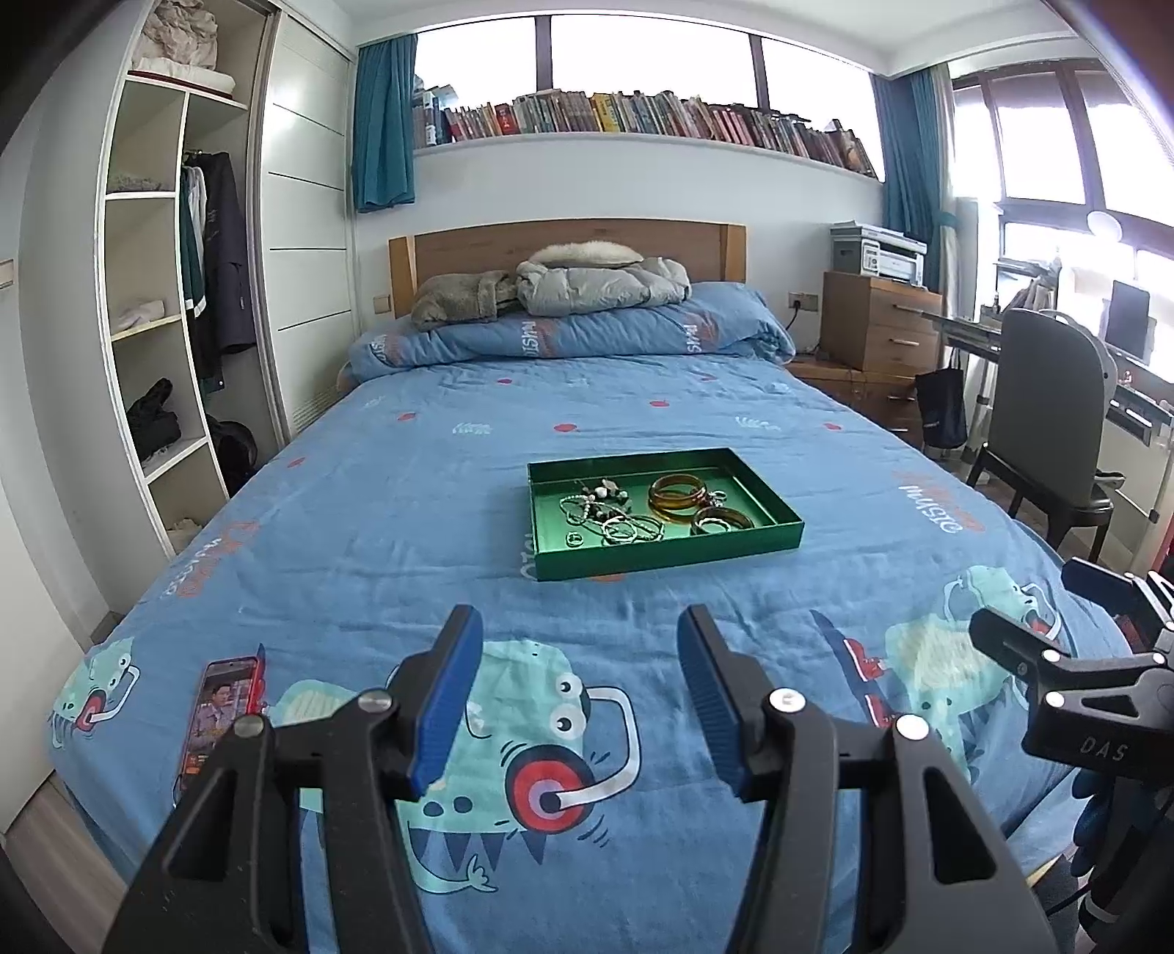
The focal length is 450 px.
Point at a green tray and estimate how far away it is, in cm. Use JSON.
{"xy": [723, 472], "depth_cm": 64.3}
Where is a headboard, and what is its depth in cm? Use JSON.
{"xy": [711, 249], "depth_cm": 169.6}
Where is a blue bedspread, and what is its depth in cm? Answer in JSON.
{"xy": [393, 514], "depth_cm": 56.9}
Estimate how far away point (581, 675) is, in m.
0.345
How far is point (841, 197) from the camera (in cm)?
158.9
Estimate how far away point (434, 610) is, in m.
0.410
